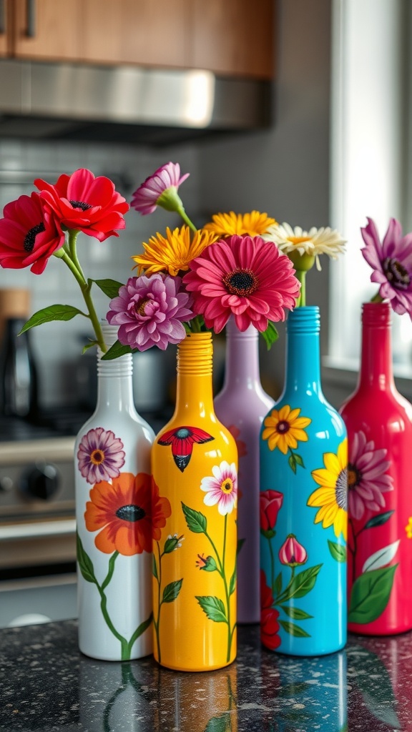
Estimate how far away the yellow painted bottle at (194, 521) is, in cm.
138.0
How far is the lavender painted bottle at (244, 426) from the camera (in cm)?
149.3
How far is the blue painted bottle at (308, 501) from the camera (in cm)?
141.2
